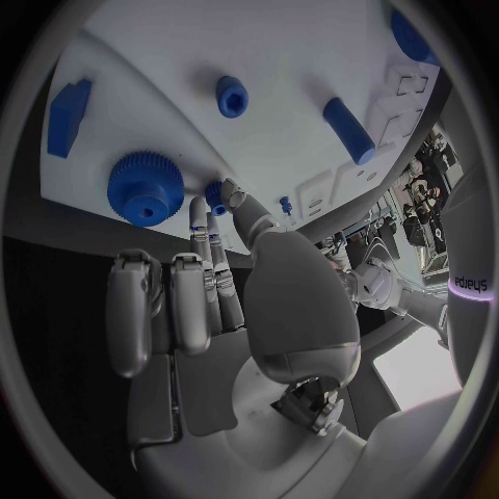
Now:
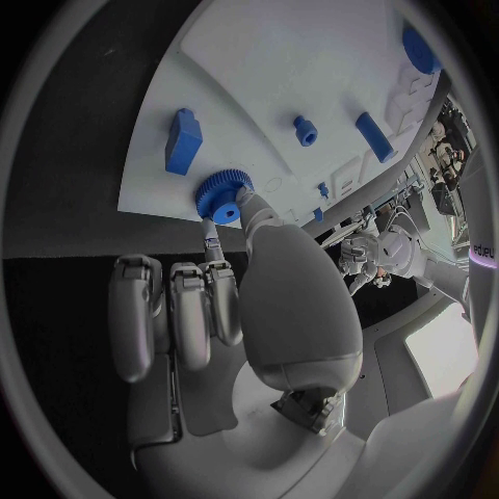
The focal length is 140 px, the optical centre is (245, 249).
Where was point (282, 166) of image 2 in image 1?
[222, 163]
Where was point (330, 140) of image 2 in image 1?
[287, 132]
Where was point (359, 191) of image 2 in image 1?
[330, 215]
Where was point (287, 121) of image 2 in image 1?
[205, 84]
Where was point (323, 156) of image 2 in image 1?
[280, 156]
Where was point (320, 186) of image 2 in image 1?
[282, 200]
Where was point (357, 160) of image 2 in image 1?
[327, 175]
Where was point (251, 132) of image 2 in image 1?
[165, 106]
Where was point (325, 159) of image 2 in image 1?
[284, 162]
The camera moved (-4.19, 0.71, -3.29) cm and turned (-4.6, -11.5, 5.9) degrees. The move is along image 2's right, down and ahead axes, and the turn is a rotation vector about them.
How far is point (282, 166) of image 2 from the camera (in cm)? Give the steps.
Same point in image 1: (222, 163)
Lens distortion: too large to triangulate
Depth ~ 13.4 cm
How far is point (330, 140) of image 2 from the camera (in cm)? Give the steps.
Same point in image 1: (287, 132)
Lens distortion: too large to triangulate
Depth ~ 10.2 cm
